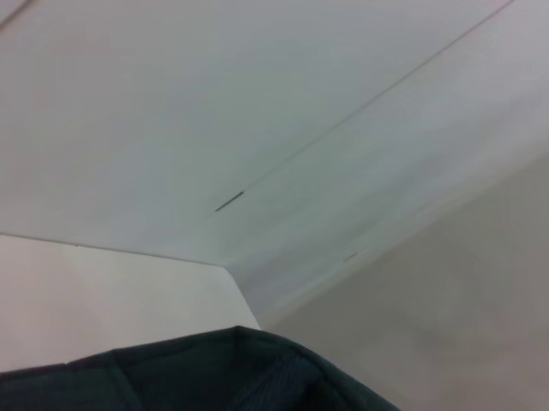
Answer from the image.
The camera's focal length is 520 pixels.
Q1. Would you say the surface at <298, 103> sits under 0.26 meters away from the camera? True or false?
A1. False

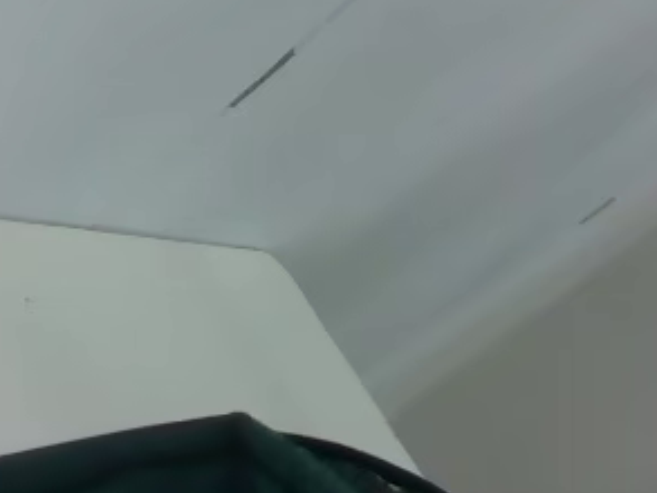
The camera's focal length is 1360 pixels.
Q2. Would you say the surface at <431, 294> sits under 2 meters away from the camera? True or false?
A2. True

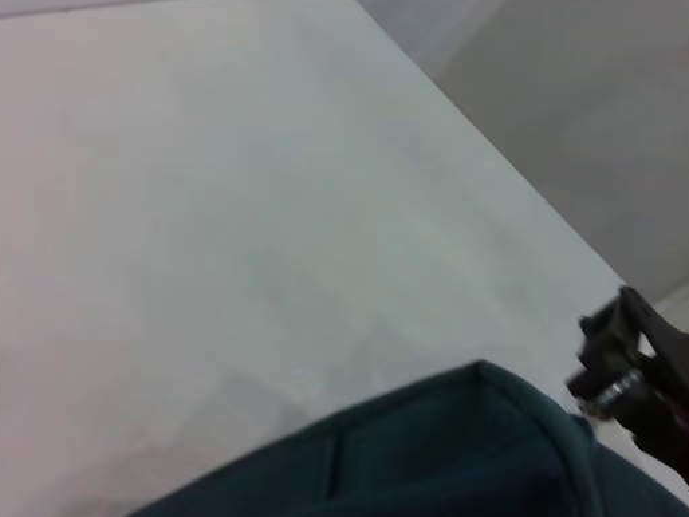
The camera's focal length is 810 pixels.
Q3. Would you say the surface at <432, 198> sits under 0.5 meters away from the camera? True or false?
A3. False

